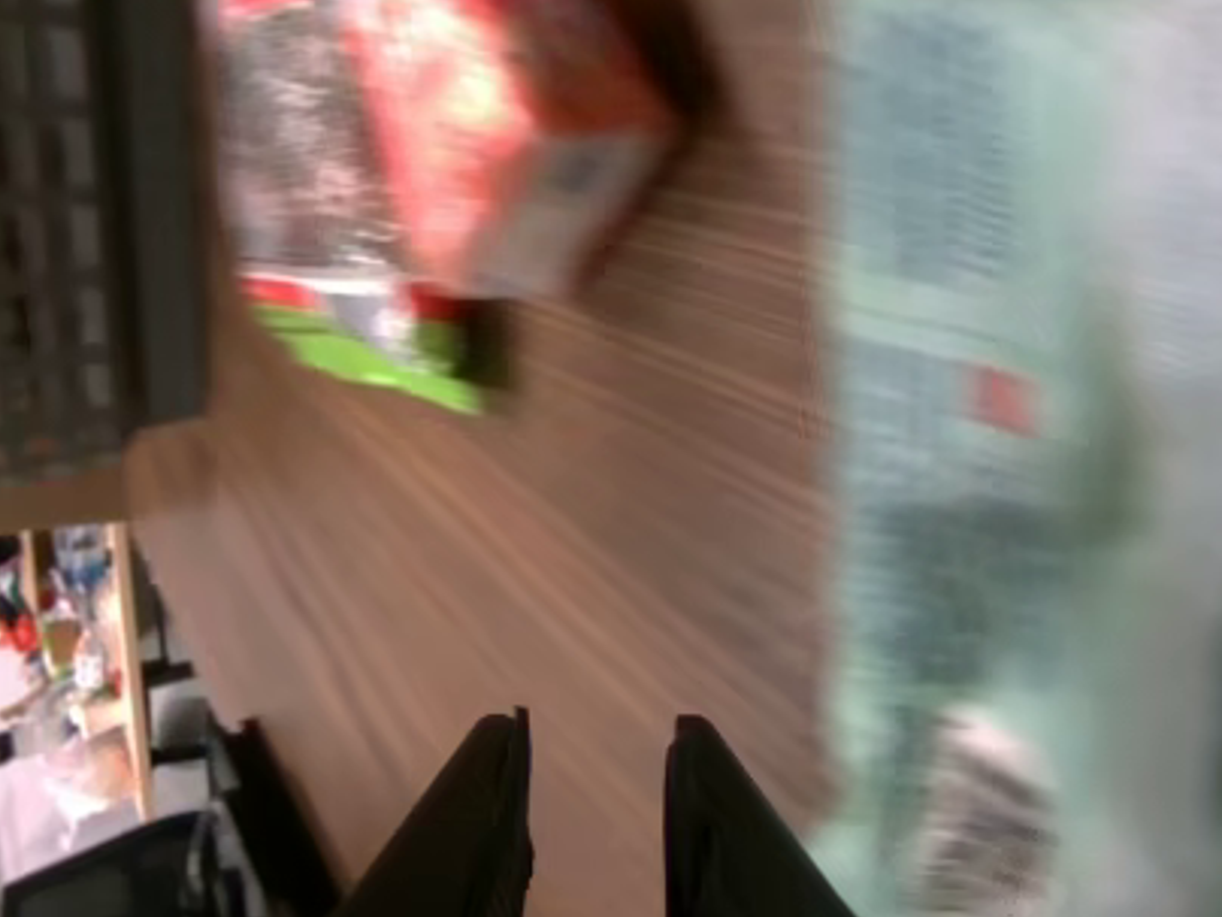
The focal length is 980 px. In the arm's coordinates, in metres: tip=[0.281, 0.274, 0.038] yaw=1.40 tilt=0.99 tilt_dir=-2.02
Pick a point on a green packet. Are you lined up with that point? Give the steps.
Green packet: at (1199, 195)
Where the gripper would land if lowered vertically: (936, 633)
Offset right in the picture ≈ 0.026 m
Offset up in the picture ≈ 0.054 m
Picture right, in the arm's axes = (cos(yaw), sin(yaw)) = (cos(1.40), sin(1.40)) = (0.170, 0.985)
Picture up, in the arm's axes = (-sin(yaw), cos(yaw)) = (-0.985, 0.170)
Move = offset right × picture right + offset up × picture up = 0.026 × (0.170, 0.985) + 0.054 × (-0.985, 0.170) = (-0.049, 0.035) m
New position = tip + move = (0.281, 0.274) + (-0.049, 0.035) = (0.232, 0.309) m
Length of the move = √((-0.049)² + 0.035²) = 0.060 m
Lined up (within 0.02 m)? 0.060 ≥ 0.02, so no
